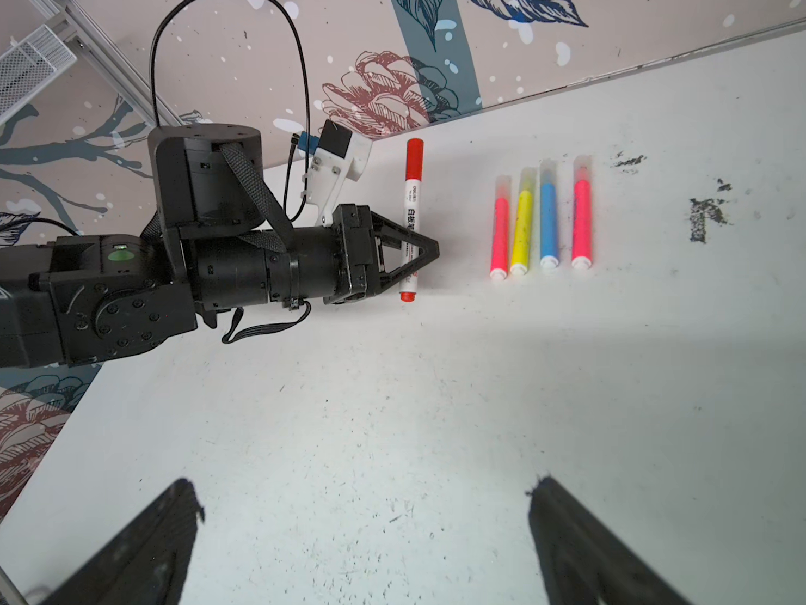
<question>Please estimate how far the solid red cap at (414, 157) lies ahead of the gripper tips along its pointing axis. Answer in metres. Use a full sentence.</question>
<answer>The forward distance from the fingertips along the gripper's pointing direction to the solid red cap at (414, 157) is 0.302 metres.</answer>
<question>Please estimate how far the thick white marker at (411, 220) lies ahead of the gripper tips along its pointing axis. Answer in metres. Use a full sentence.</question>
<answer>The forward distance from the fingertips along the gripper's pointing direction to the thick white marker at (411, 220) is 0.269 metres.</answer>
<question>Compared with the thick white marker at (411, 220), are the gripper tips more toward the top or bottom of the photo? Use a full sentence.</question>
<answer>The gripper tips are closer to the bottom edge than the thick white marker at (411, 220).</answer>
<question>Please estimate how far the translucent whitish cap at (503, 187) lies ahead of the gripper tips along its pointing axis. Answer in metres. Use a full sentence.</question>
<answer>The forward distance from the fingertips along the gripper's pointing direction to the translucent whitish cap at (503, 187) is 0.371 metres.</answer>
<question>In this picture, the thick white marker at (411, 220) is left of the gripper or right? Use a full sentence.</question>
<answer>To reach the thick white marker at (411, 220), the hand has to go right.</answer>
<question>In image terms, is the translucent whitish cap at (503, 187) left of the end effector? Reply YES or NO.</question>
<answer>NO</answer>
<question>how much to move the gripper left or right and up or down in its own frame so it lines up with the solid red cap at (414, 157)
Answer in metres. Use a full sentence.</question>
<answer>To line the gripper up with the solid red cap at (414, 157) in its own frame, it should move 0.052 metres to the right and 0.032 metres up.</answer>
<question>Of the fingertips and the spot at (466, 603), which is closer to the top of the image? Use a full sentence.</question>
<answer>The fingertips are nearer the top of the image than the spot at (466, 603).</answer>
